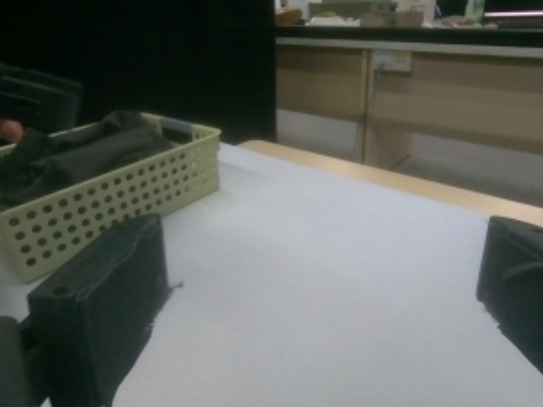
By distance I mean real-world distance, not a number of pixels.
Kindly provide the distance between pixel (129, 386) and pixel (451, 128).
approximately 1596 mm
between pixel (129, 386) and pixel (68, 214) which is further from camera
pixel (68, 214)
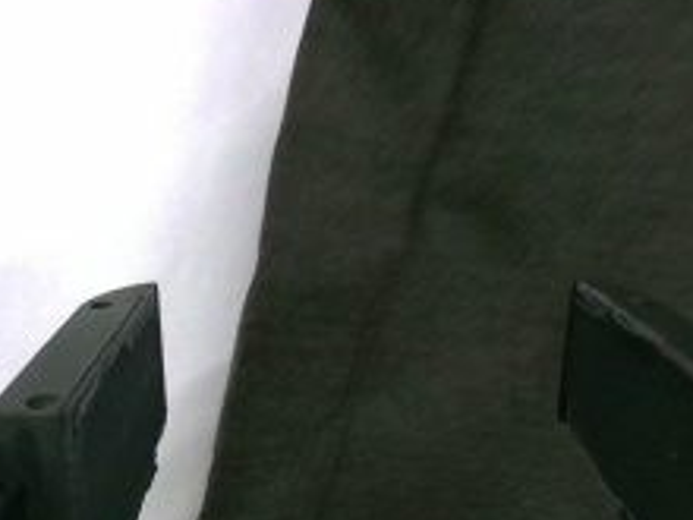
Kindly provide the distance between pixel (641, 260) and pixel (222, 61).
approximately 111 mm
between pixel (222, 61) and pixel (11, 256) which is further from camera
pixel (222, 61)
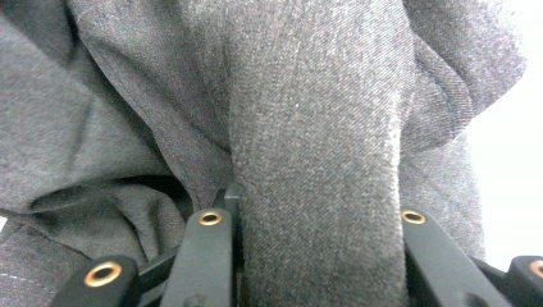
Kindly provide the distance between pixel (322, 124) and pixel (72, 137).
approximately 106 mm
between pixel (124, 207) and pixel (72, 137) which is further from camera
pixel (124, 207)
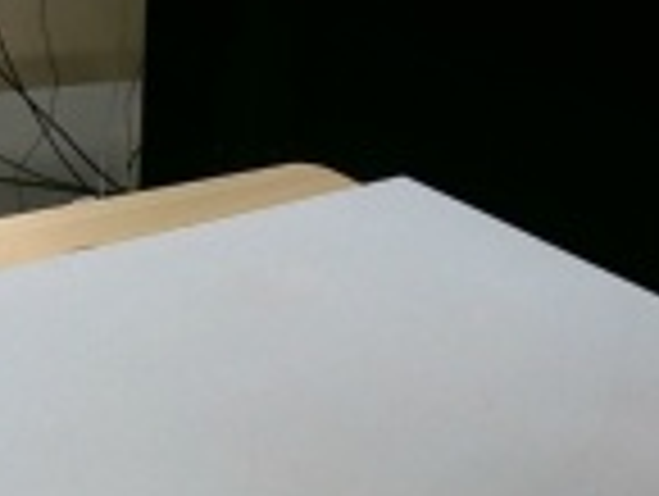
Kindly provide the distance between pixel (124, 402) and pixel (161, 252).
approximately 156 mm
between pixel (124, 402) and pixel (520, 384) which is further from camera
pixel (520, 384)
